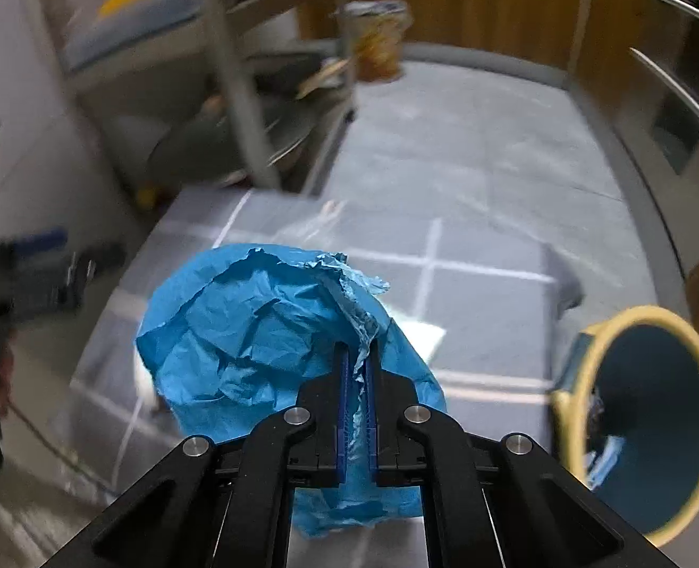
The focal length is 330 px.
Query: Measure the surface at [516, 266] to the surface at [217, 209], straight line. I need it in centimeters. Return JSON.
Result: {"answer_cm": 38.1}
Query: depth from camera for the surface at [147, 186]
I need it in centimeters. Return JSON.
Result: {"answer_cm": 48.5}
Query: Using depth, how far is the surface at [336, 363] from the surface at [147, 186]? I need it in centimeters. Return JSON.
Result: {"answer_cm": 55.9}
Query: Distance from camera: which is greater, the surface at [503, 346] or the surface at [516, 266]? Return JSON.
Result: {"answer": "surface at [516, 266]"}
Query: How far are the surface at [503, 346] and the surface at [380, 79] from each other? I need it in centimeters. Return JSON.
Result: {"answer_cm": 111.8}
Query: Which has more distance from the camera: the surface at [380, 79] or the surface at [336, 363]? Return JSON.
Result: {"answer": "surface at [380, 79]"}
